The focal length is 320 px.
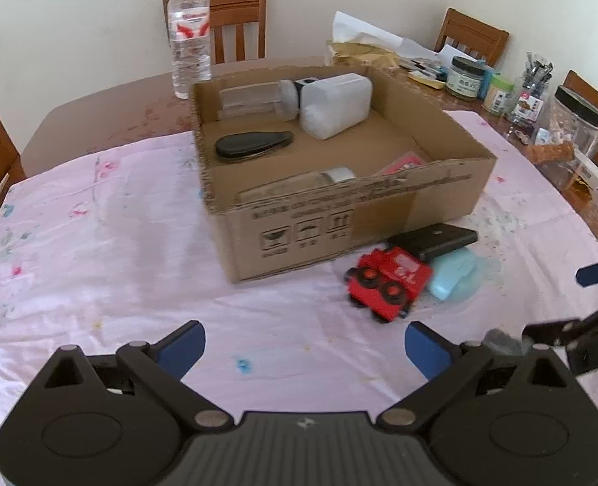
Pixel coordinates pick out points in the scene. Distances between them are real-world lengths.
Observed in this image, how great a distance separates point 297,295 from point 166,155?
236mm

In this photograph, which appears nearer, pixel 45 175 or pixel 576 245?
pixel 576 245

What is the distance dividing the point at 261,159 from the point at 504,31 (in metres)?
1.319

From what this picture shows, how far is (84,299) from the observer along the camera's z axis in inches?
8.44

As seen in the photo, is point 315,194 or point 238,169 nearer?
point 315,194

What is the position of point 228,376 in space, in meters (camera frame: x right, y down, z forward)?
(-0.046, 0.087, 0.192)

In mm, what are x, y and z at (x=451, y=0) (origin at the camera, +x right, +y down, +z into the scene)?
(745, -1212, 1104)

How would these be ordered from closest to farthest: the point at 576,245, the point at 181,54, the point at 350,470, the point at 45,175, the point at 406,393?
1. the point at 350,470
2. the point at 406,393
3. the point at 576,245
4. the point at 45,175
5. the point at 181,54

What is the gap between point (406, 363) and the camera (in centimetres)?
20.4

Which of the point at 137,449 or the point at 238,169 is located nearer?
the point at 137,449

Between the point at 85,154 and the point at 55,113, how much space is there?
270 mm

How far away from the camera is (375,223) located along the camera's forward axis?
9.65 inches

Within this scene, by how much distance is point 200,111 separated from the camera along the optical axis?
35.9cm

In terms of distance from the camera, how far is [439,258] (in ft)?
0.779

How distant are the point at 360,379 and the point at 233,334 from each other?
0.092 meters

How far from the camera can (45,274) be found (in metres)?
0.226

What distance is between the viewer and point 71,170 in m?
0.323

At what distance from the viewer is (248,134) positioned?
1.085ft

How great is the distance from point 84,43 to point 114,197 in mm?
1069

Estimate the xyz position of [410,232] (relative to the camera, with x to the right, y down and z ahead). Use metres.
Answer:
(0.099, -0.010, 0.272)

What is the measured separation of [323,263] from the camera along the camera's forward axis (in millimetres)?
256

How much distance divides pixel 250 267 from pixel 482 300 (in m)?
0.195

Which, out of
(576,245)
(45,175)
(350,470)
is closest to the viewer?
(350,470)
